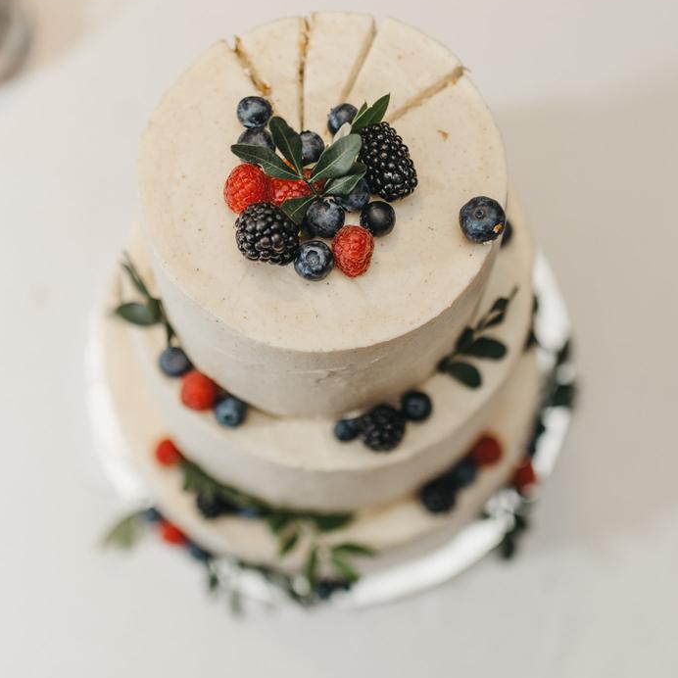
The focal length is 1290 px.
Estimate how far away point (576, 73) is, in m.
0.88
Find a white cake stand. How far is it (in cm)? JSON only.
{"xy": [399, 569], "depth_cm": 74.9}
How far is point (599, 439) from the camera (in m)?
0.82
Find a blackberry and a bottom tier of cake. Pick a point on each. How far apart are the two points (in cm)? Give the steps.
Blackberry: at (387, 163), depth: about 52.1 cm
Bottom tier of cake: at (336, 534), depth: about 68.6 cm
Gap in the image plane: about 17.7 cm
Depth gap = 68.6 - 52.1 = 16.5 cm
Straight-line distance = sqrt(gap in the image plane^2 + depth gap^2) = sqrt(17.7^2 + 16.5^2) = 24.2 cm
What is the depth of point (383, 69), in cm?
56.1
